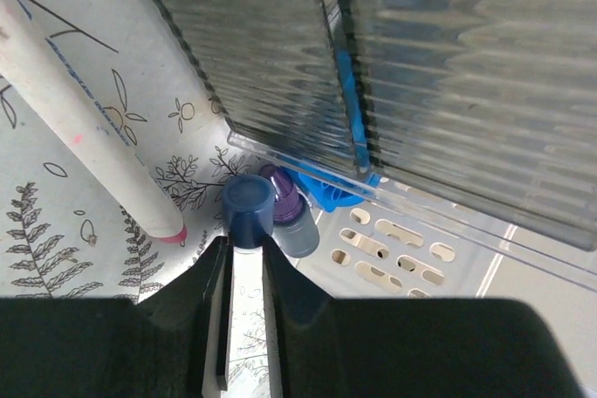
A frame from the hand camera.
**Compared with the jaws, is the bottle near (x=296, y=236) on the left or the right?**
right

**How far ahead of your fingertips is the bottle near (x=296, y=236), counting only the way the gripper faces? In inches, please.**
approximately 0.6 inches

